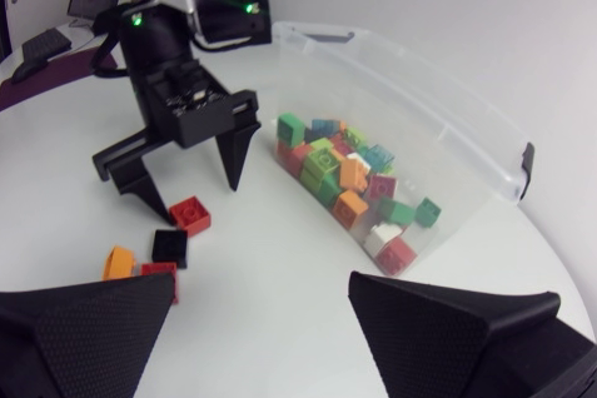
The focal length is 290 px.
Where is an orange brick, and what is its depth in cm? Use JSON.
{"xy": [349, 208], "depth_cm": 29.6}
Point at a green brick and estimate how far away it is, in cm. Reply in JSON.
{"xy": [397, 213], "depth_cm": 23.9}
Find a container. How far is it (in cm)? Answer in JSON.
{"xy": [386, 105], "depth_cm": 19.2}
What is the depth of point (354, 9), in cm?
60.1
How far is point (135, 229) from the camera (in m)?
0.278
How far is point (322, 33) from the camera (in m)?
0.303
